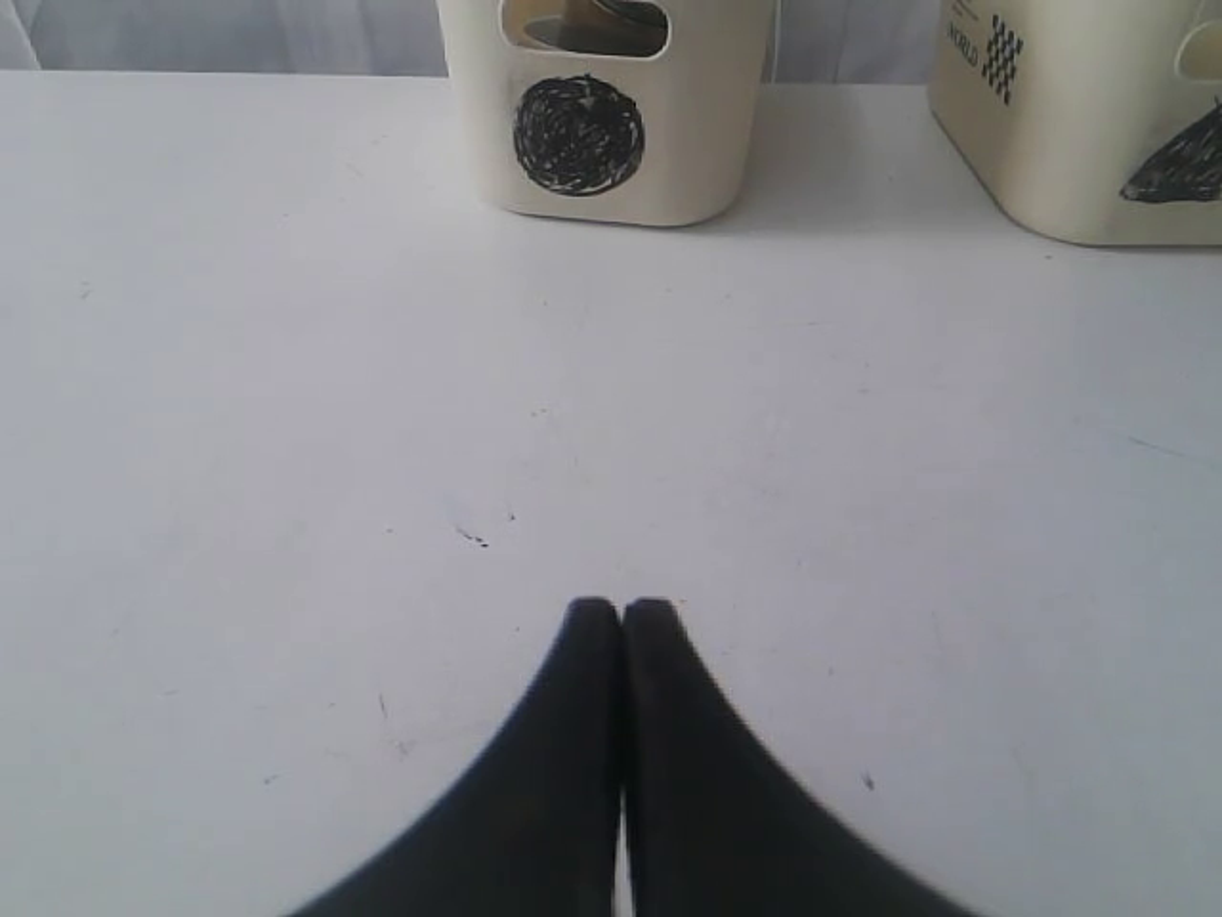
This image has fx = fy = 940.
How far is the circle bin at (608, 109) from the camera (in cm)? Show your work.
True size ≈ 14.8 cm
Opposite edges: (461, 112), (753, 112)
Size in pixels = 753 - 461 = 292 px
Depth = focal length · true size / size in pixels = 940 · 14.8 / 292 = 47.6 cm
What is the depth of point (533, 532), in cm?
33.1
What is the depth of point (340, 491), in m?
0.345
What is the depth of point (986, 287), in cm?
46.7
